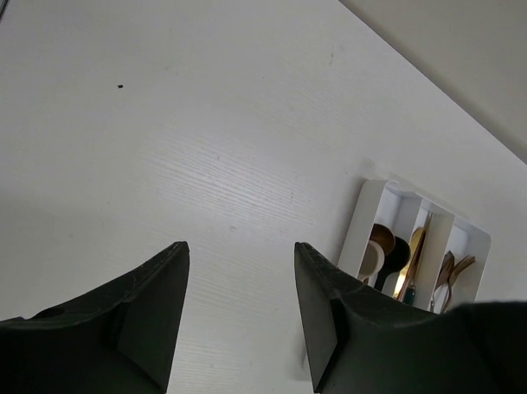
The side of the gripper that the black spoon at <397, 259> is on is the right.
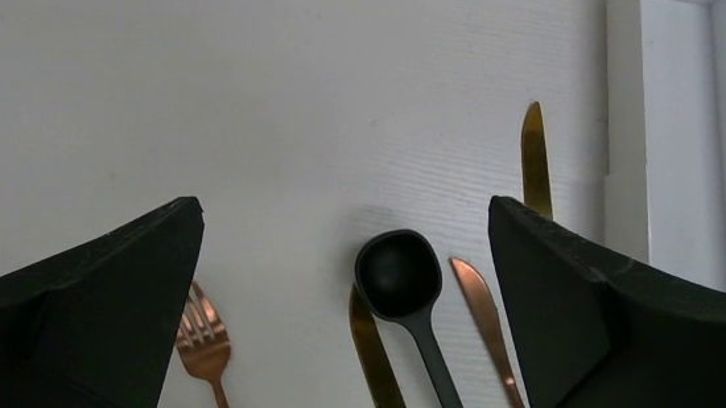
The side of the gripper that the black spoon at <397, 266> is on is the right.
